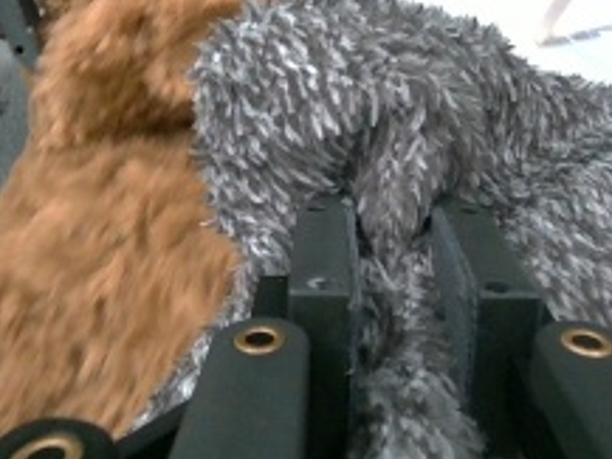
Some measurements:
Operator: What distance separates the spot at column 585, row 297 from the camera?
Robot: about 3.7 inches
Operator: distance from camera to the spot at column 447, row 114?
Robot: about 4.2 inches
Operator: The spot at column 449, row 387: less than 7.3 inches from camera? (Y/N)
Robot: Y
